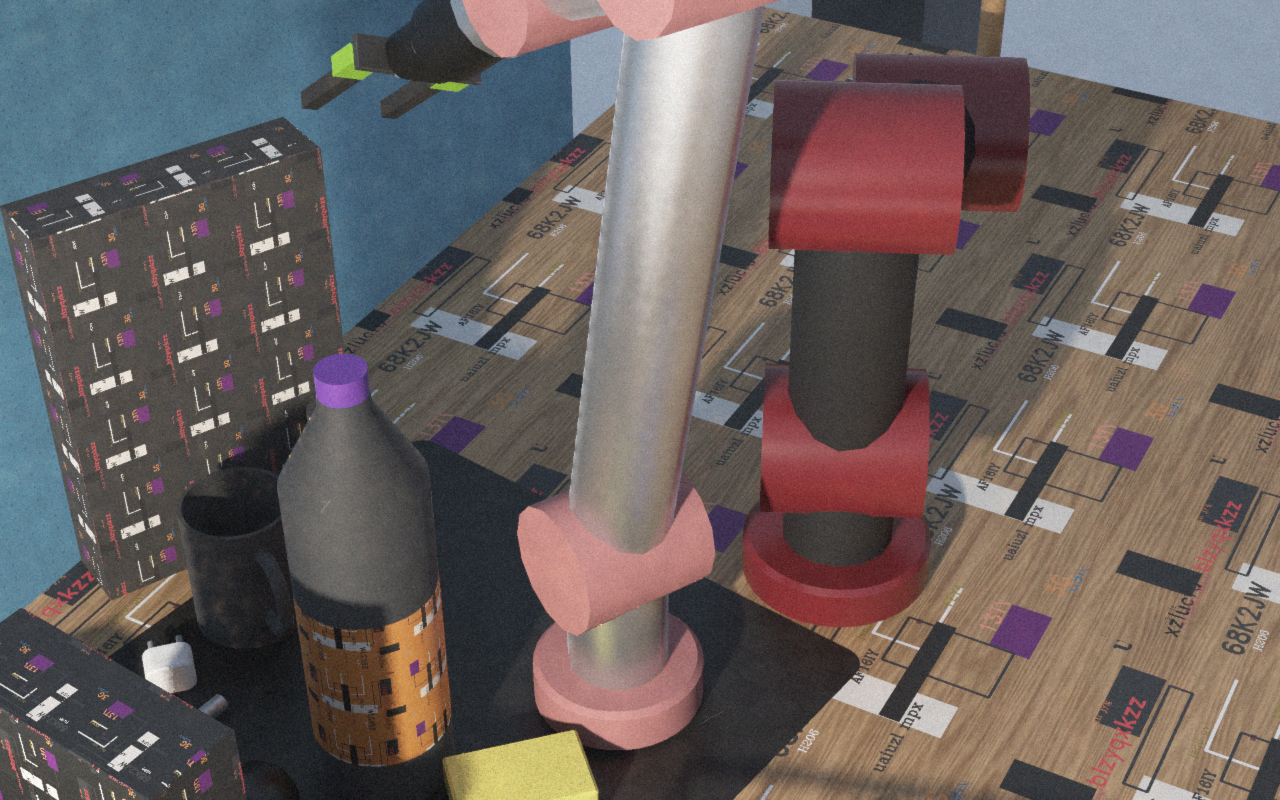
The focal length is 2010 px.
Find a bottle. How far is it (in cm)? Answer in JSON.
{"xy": [366, 594], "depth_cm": 116.0}
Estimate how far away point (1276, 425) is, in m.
1.582
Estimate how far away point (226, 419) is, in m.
1.408
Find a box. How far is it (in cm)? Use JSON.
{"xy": [175, 330], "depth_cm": 134.6}
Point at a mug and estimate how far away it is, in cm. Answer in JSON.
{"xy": [240, 566], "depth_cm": 134.4}
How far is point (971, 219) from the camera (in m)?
1.835
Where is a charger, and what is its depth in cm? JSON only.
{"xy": [170, 666], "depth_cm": 134.0}
